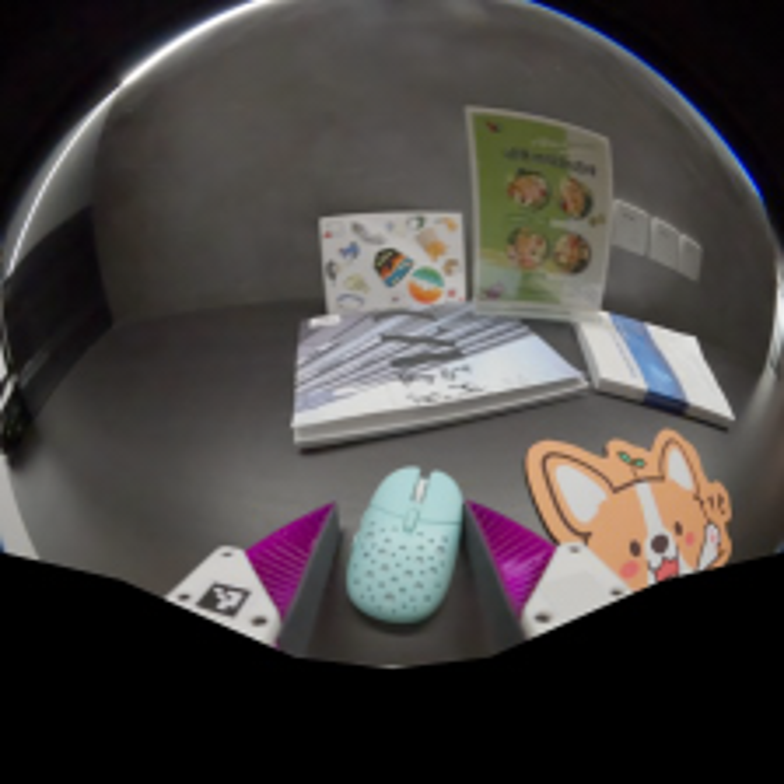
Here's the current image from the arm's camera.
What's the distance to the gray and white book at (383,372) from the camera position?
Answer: About 30.9 cm.
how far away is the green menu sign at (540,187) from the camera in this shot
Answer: Depth: 29.8 cm.
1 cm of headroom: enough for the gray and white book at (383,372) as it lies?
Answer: No.
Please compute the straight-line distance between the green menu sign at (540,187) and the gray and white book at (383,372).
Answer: I get 32.1 cm.
